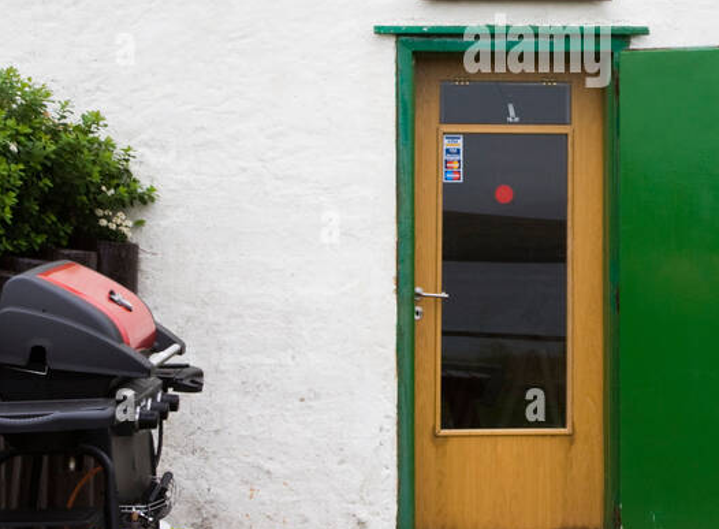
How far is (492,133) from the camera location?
20.2 feet

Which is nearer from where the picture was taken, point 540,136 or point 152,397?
point 152,397

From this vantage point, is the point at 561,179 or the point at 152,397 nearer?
the point at 152,397

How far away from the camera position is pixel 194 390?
4.43 meters

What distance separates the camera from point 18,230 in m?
5.39

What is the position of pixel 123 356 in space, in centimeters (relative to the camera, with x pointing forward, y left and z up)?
(414, 66, -25)

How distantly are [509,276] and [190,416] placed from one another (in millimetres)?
1488

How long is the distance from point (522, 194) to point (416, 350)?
83cm

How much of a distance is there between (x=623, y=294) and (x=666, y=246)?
0.28m

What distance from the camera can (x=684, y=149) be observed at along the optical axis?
5723 millimetres

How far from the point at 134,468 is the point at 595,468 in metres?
2.50

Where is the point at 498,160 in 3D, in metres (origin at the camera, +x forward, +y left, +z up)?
(6.16, -0.62, 0.46)

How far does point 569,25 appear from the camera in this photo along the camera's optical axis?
596 centimetres

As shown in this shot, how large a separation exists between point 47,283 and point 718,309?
2813 mm

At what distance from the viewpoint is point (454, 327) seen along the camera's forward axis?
6214 millimetres

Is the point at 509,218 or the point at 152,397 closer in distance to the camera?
the point at 152,397

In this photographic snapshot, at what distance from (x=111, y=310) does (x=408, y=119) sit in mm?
2131

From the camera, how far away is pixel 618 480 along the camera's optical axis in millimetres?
5954

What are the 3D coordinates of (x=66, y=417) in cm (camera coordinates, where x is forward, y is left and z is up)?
(400, 79, -41)

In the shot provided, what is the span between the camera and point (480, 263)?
6.19 metres

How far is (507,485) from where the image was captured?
6199 millimetres
